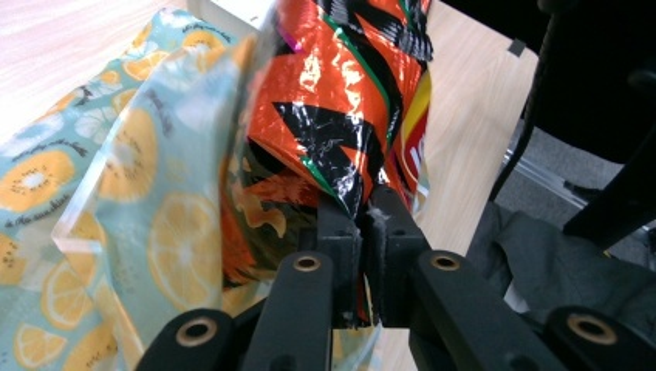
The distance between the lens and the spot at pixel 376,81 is 10.1 cm.
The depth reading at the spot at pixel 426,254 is 7.2 cm.
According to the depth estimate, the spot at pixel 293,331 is 5.1 cm from the camera.
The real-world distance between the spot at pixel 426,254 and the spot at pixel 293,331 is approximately 3.5 cm.
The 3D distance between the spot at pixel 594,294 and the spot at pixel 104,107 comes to 51.0 cm.
